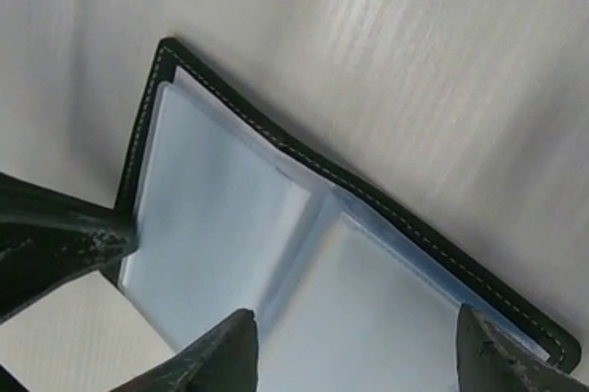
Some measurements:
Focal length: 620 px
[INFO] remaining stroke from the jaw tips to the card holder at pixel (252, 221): 5 cm.
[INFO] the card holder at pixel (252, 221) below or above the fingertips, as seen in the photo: Above.
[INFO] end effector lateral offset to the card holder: 3 cm left.
